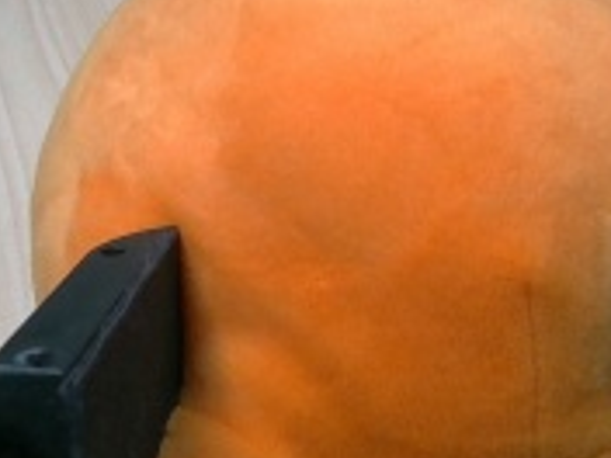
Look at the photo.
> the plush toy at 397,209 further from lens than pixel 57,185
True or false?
False
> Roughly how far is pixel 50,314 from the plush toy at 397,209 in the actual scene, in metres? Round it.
Around 0.04 m
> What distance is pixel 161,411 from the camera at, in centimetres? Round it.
Around 9 cm
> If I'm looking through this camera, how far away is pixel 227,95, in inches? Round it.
Around 3 in
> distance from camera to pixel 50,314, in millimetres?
Around 75 mm
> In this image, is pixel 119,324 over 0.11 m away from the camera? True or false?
False
